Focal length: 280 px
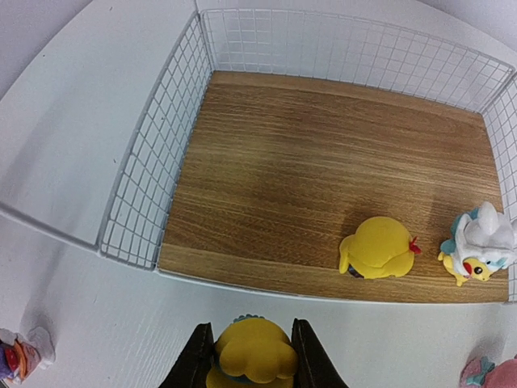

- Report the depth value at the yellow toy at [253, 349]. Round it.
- 7 cm
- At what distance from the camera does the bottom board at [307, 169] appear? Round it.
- 21 cm
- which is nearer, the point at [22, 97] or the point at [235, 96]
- the point at [235, 96]
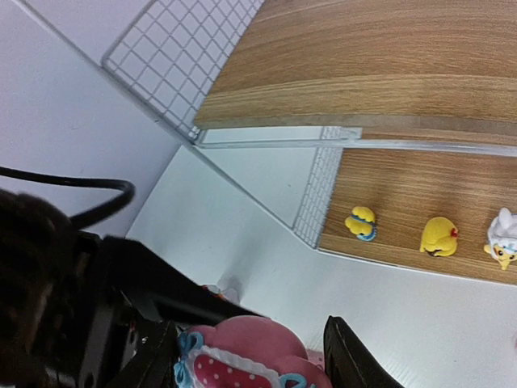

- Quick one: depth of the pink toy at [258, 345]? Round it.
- 8 cm
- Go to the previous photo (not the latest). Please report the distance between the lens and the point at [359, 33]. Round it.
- 28 cm
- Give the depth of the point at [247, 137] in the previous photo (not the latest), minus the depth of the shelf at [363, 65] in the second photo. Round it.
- 11 cm
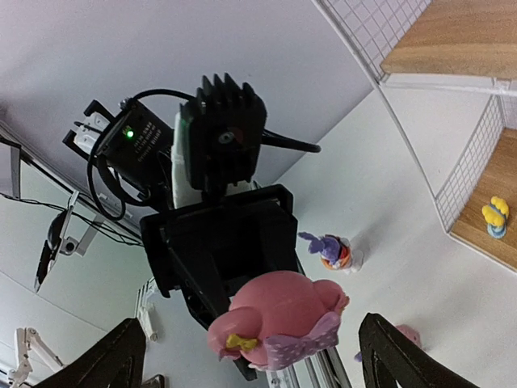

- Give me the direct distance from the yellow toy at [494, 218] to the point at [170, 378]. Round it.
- 65 cm
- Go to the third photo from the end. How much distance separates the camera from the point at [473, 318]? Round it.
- 16 cm
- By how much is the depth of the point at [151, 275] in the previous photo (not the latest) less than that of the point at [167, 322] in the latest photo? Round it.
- 55 cm
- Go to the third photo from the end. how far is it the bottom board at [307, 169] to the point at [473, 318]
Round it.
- 19 cm
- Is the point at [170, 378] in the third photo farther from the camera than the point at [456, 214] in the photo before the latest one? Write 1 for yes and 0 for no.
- 1
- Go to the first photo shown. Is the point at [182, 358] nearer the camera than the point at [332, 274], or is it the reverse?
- the point at [182, 358]
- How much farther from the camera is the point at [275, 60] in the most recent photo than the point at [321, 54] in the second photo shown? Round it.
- 43 cm
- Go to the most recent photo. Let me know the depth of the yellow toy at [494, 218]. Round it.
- 21 cm
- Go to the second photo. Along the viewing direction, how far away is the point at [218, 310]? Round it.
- 11 cm
